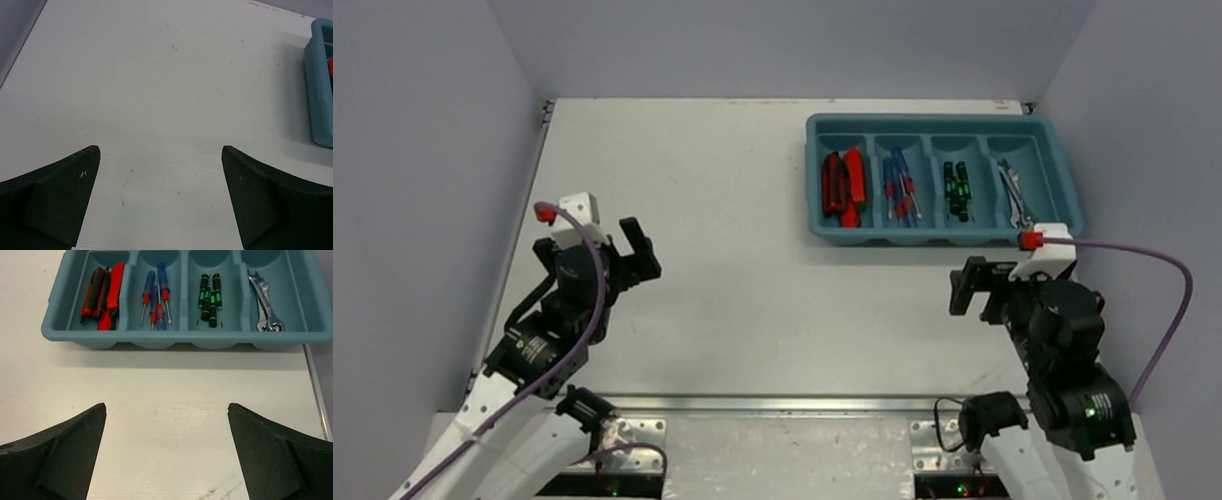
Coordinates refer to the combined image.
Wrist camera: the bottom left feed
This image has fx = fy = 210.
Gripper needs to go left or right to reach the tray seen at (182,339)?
right
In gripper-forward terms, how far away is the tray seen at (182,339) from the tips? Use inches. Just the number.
7.5
